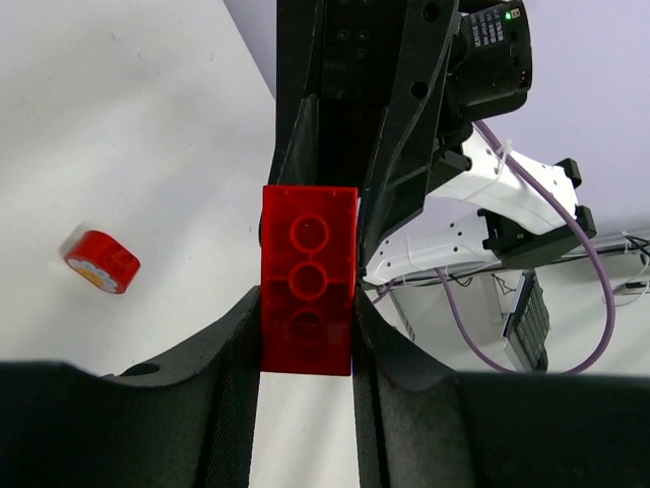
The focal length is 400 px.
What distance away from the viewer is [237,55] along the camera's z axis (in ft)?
2.298

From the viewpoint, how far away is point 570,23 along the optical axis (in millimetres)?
610

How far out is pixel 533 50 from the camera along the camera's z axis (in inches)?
25.32

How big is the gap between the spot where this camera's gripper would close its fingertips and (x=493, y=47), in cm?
19.6

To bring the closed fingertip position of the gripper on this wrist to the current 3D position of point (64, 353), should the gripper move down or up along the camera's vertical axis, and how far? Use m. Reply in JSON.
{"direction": "down", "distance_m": 0.081}

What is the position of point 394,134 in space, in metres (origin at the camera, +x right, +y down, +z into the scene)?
(0.029, -0.046, 0.165)

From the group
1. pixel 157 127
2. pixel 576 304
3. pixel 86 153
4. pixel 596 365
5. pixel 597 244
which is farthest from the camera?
pixel 596 365

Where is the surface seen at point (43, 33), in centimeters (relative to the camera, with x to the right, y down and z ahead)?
(-28.9, -21.9, 40.5)

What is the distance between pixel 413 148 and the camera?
0.197 m

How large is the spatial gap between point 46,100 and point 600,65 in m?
0.778

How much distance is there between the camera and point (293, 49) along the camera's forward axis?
0.181 metres

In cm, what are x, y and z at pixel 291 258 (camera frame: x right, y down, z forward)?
(-1.0, 0.4, 13.1)

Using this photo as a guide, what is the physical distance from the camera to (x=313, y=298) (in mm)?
128

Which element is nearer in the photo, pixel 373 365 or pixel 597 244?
pixel 373 365

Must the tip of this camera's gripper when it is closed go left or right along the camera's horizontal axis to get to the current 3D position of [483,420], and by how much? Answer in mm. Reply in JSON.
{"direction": "right", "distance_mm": 19}

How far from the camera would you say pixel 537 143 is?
2.419 feet

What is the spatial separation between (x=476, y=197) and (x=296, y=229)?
0.315 meters

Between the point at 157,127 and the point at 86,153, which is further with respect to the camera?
the point at 157,127

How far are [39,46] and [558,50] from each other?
718 millimetres

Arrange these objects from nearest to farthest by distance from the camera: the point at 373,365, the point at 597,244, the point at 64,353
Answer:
the point at 373,365 → the point at 64,353 → the point at 597,244

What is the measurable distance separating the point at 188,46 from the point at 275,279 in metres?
0.589

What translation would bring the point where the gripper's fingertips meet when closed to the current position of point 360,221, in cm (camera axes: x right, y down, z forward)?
(2.0, -2.7, 0.5)

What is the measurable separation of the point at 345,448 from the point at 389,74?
2.441 ft

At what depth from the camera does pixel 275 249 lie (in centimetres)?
13.1

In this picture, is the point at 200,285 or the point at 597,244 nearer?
the point at 200,285

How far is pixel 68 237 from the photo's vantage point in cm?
38.7
